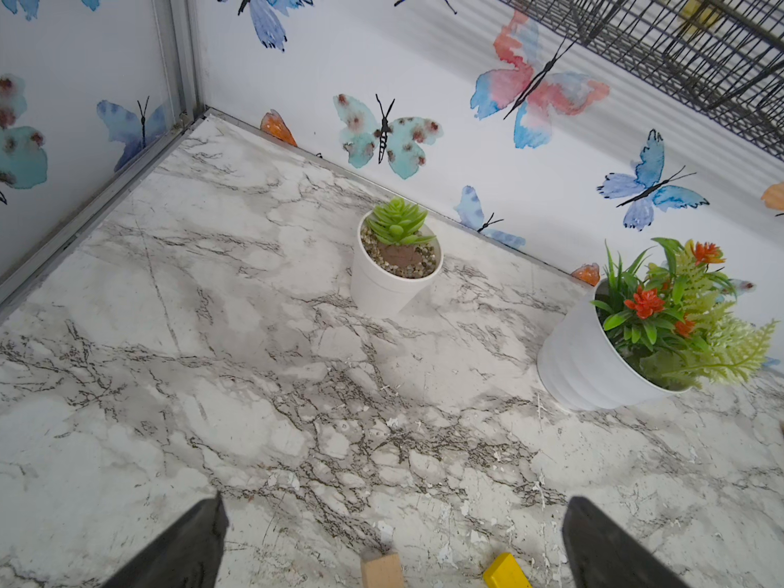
left or right from the fingertips to the yellow block = right
Up/down to aim the jaws at the yellow block (camera frame) = down
tool tip to the yellow block along axis (inches) = 4.3
